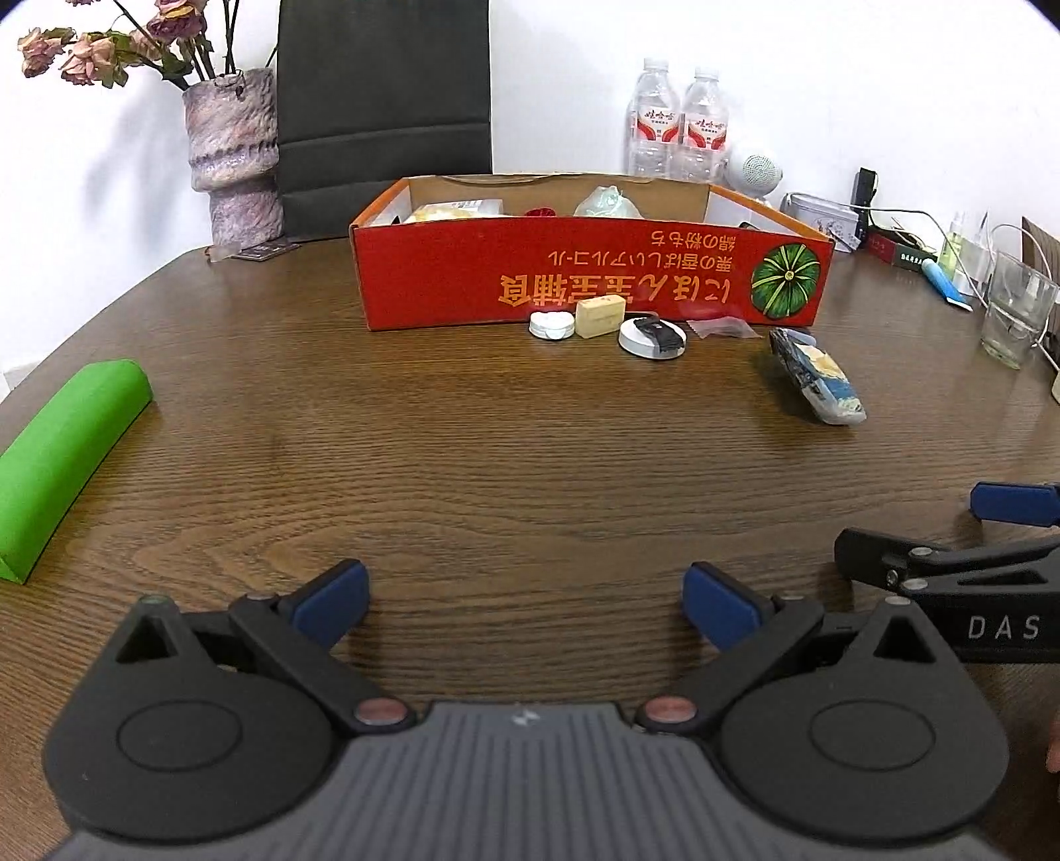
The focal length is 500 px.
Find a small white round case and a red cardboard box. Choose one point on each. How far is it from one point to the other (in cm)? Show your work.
Small white round case: pixel (552, 325), depth ~ 29.0 cm
Red cardboard box: pixel (590, 279), depth ~ 29.5 cm
Offset across the image ~ 4.0 cm
Depth offset = 29.5 - 29.0 = 0.5 cm
Distance = sqrt(offset across the image**2 + depth offset**2) = sqrt(4.0**2 + 0.5**2) = 4.0 cm
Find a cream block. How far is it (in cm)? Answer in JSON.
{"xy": [600, 316], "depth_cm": 29.2}
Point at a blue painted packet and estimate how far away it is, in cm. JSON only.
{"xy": [819, 375], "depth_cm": 22.6}
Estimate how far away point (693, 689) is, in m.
0.07
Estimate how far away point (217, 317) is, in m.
0.35
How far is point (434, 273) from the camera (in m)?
0.28
